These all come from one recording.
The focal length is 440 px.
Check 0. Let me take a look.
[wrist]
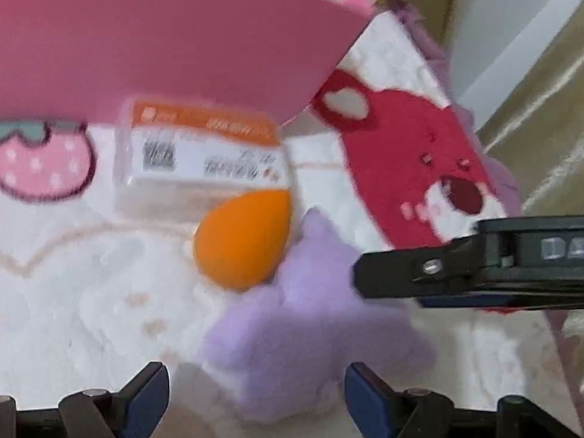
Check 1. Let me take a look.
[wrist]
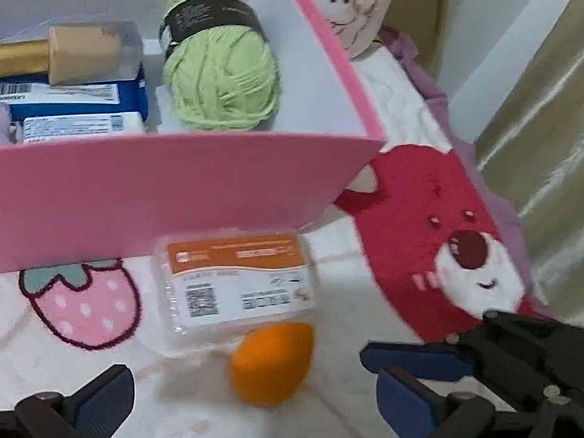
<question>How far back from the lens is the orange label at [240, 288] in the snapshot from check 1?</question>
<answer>Around 24.1 cm</answer>
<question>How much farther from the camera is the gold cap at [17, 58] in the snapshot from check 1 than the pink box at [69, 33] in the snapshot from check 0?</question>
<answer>7.2 cm</answer>
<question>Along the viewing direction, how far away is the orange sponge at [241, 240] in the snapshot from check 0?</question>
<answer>Around 19.9 cm</answer>
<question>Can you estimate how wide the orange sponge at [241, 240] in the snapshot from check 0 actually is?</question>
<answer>Around 4.5 cm</answer>
